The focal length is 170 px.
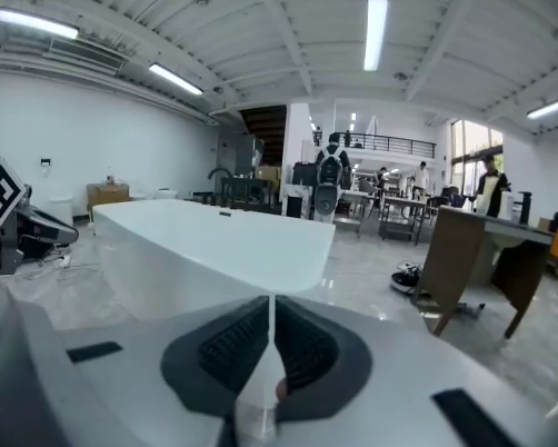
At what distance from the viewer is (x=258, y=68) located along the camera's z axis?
2.258 m

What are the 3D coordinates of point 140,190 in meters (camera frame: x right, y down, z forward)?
(-3.045, -0.679, 3.034)

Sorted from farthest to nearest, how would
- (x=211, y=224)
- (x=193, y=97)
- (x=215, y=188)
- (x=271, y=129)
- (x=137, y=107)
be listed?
(x=215, y=188), (x=271, y=129), (x=193, y=97), (x=137, y=107), (x=211, y=224)

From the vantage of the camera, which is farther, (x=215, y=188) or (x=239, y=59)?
(x=215, y=188)

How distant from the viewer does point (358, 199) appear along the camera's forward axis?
275.3 centimetres

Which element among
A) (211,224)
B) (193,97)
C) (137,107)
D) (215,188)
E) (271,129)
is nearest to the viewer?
(211,224)

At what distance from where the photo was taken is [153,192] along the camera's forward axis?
10.949 feet

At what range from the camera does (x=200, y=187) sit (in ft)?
15.192

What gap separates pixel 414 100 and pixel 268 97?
292.2 cm

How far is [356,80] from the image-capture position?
7.549ft

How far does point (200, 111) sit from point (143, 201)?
3.771m

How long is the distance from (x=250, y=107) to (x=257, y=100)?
31.2 cm

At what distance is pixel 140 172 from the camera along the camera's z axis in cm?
294.3

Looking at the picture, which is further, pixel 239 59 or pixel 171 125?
pixel 171 125

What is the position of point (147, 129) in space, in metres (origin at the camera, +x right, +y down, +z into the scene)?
(-2.907, -2.029, 2.803)

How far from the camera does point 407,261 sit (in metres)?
1.822

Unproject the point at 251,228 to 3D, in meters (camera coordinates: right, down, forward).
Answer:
(-0.168, 0.032, 1.034)

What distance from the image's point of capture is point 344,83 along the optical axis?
8.151 ft

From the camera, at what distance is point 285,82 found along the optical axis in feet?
8.748

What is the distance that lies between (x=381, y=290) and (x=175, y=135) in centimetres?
493.3

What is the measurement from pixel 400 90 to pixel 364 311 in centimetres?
372.0

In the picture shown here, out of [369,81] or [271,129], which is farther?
[271,129]

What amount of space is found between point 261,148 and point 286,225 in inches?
141.17
